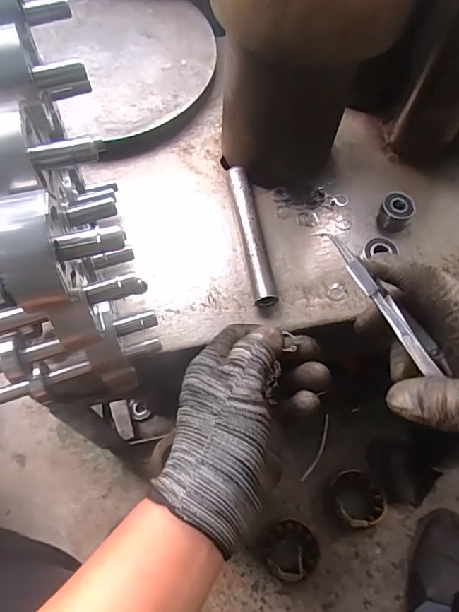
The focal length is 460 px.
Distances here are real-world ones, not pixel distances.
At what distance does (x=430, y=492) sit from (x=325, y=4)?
0.749 m

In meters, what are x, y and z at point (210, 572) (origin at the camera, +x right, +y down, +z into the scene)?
(-0.011, 0.154, 0.263)

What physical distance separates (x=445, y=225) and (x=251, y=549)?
1.821 feet

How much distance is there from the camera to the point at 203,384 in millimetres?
290

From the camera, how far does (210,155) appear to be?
1.537 ft

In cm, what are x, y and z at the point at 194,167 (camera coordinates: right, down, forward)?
(-3.5, -14.1, 46.2)

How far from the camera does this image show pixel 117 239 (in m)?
0.208

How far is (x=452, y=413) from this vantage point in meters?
0.246

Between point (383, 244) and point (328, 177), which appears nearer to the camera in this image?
point (383, 244)

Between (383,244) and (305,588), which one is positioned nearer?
(383,244)

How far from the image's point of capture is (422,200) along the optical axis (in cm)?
45.8

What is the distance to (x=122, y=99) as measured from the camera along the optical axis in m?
0.465

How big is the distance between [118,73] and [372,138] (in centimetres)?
27.8

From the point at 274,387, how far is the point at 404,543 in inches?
21.99

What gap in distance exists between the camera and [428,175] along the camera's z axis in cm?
47.5

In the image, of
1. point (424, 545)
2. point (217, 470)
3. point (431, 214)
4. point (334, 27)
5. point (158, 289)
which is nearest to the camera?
point (217, 470)

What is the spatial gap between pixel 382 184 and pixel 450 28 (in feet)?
0.460

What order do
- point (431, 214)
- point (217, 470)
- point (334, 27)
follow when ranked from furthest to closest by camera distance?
point (431, 214) > point (334, 27) > point (217, 470)

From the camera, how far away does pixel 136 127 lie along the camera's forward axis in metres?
0.458

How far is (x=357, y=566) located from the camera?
71.2 cm

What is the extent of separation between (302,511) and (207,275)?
0.502 metres

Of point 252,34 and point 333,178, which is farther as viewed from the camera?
point 333,178

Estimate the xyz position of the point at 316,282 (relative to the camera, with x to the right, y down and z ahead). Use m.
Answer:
(0.080, -0.022, 0.417)
